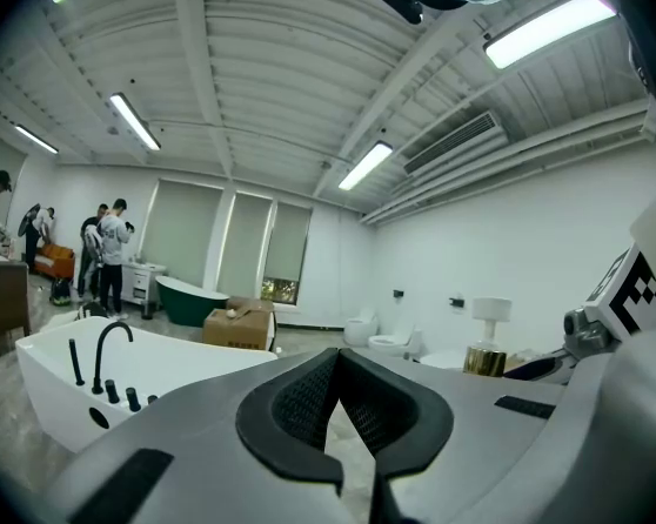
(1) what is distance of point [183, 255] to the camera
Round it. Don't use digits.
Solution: two hundred seventy-nine centimetres
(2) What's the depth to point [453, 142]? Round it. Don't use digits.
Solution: one hundred thirty-eight centimetres
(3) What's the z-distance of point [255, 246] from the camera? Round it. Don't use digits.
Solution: three hundred twenty-five centimetres
